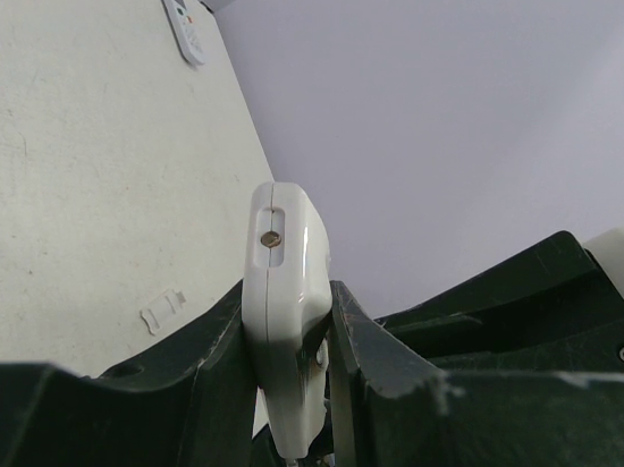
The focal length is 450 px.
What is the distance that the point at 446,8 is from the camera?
2.672 ft

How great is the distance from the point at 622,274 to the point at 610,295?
12mm

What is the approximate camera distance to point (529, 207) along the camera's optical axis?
2.522ft

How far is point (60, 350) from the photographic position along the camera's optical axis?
0.28 m

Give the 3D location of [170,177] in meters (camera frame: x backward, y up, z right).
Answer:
(-0.494, 0.062, -0.157)

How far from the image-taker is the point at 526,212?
2.525 feet

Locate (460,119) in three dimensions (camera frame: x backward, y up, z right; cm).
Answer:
(-80.3, 20.5, 26.7)

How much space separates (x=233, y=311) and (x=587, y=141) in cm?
81.9

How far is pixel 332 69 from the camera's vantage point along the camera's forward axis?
2.854 feet

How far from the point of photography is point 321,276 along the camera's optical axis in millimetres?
115

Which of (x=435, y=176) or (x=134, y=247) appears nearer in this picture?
(x=134, y=247)

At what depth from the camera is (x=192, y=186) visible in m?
0.53

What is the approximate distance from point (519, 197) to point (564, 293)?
64.5 centimetres

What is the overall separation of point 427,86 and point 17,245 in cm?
72.7

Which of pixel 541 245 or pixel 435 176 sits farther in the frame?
pixel 435 176

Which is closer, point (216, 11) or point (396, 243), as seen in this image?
point (396, 243)

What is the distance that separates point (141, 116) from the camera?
0.48 meters
